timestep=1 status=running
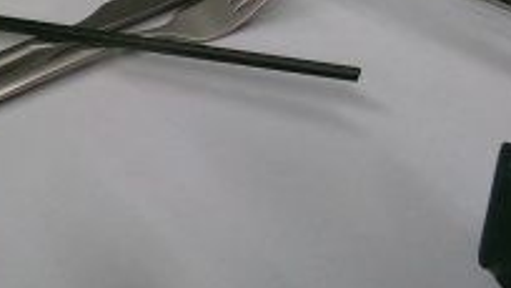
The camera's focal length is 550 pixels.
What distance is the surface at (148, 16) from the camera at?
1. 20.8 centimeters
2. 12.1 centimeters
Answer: 1.
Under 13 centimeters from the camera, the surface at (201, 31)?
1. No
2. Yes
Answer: 1.
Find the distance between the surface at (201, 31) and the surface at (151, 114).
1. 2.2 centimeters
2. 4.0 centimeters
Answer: 2.
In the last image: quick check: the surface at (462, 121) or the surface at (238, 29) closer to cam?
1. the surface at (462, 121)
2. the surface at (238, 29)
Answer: 1.
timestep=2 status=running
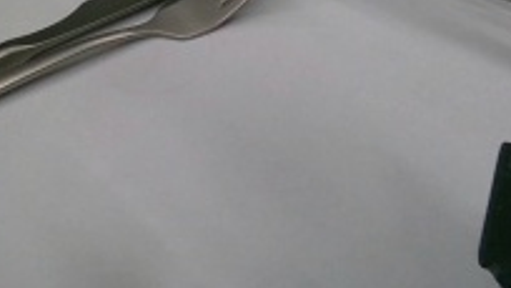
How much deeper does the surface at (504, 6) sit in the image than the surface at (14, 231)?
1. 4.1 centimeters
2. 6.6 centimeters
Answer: 1.
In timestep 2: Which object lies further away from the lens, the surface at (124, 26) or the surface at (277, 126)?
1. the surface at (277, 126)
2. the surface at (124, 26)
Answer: 2.
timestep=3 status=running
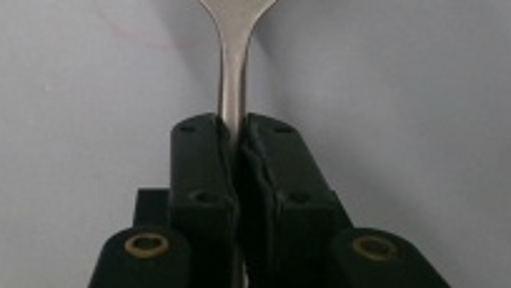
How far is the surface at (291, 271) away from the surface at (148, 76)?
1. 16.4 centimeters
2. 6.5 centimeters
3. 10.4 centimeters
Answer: 2.
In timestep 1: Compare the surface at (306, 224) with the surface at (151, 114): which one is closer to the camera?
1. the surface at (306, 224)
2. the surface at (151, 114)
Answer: 1.
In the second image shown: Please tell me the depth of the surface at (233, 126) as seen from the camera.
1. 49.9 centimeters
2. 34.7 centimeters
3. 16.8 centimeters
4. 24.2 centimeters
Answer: 3.
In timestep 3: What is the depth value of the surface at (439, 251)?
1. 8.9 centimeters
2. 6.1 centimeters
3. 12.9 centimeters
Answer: 3.
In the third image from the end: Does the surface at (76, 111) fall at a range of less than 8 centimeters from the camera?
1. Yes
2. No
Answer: 2.
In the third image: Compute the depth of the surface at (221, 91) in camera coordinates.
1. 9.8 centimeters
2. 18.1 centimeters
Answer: 1.
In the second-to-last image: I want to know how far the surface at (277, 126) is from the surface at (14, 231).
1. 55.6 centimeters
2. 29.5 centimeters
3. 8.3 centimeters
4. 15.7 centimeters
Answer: 3.
